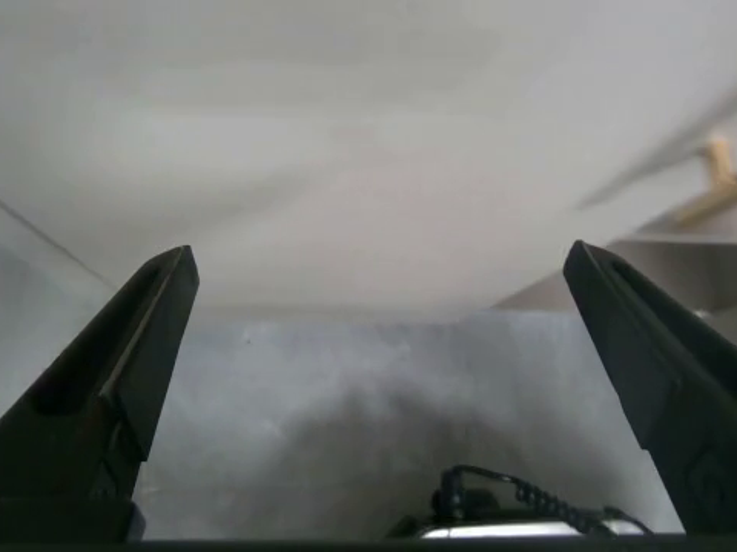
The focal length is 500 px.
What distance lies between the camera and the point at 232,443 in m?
0.676

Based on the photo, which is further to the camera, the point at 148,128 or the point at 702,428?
the point at 148,128

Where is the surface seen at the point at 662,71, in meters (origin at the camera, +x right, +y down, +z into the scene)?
(0.106, -0.074, 0.184)

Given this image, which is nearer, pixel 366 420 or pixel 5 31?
pixel 5 31

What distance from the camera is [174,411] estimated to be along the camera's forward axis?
0.670m

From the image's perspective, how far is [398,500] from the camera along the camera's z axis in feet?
2.282

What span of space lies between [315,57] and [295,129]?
0.146ft

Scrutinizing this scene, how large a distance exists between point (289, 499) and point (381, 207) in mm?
529

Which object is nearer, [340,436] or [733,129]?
[733,129]

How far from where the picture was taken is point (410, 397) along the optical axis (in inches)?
28.91

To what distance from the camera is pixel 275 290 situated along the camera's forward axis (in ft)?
1.540

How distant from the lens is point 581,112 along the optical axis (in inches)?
8.11

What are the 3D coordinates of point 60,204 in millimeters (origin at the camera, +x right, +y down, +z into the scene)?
(-168, -39, 264)

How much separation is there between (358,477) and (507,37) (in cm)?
64.6

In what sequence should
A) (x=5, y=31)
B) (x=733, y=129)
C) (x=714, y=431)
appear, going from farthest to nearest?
(x=733, y=129), (x=5, y=31), (x=714, y=431)

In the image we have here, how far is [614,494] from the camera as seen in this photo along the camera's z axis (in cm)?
74.6

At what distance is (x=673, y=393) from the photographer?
0.093 metres

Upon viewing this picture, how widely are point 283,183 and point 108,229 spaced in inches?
5.00

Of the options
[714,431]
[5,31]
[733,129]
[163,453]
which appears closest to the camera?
[714,431]

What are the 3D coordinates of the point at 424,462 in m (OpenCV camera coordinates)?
(0.080, 0.267, 0.716)

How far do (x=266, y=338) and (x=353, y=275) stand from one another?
331 millimetres

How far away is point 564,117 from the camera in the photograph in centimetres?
20.9

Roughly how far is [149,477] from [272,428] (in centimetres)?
17.3
